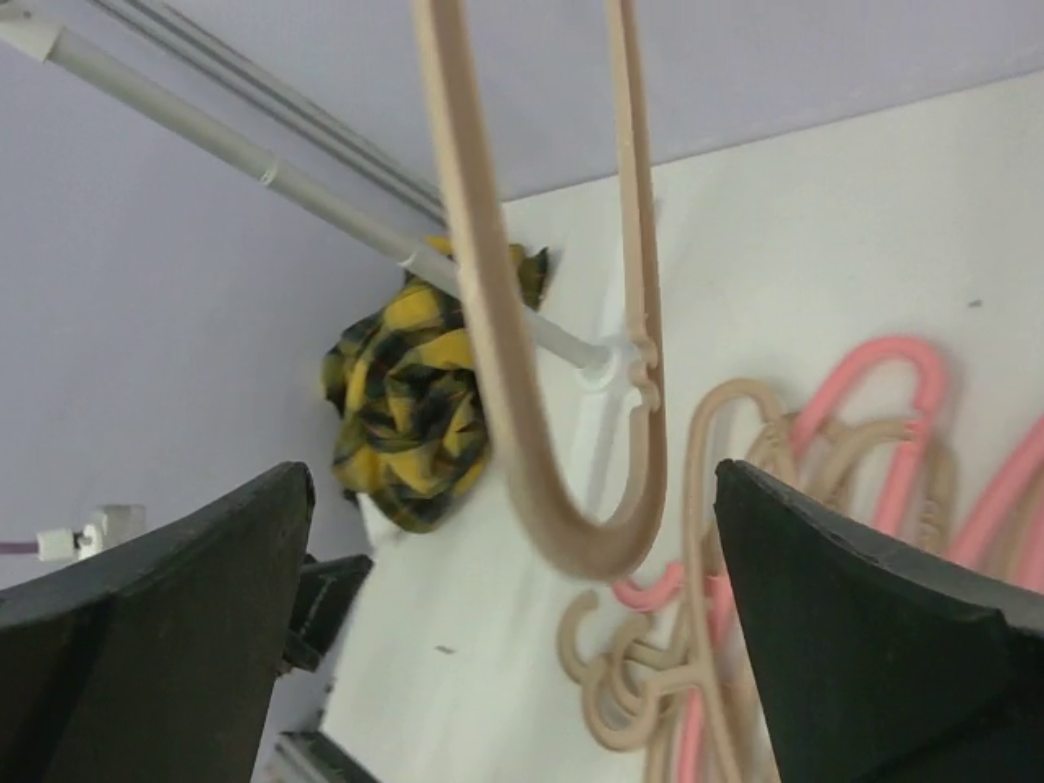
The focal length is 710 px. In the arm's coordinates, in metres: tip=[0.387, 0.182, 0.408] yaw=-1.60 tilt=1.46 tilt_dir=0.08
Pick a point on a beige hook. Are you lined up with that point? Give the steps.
Beige hook: at (591, 550)
Where the gripper would land if lowered vertically: (1004, 676)
Gap right in the picture ≈ -0.016 m
Gap up in the picture ≈ -0.002 m
Picture right, in the arm's axes = (cos(yaw), sin(yaw)) = (cos(-1.60), sin(-1.60)) = (-0.029, -1.000)
Picture up, in the arm's axes = (-sin(yaw), cos(yaw)) = (1.000, -0.029)
Move = gap right * picture right + gap up * picture up = -0.016 * (-0.029, -1.000) + (-0.002) * (1.000, -0.029) = (-0.002, 0.016) m
New position = tip + move = (0.387, 0.182) + (-0.002, 0.016) = (0.385, 0.198) m
Length of the move = sqrt((-0.002)^2 + 0.016^2) = 0.016 m
Lined up (within 0.02 m)? 0.016 < 0.02, so yes
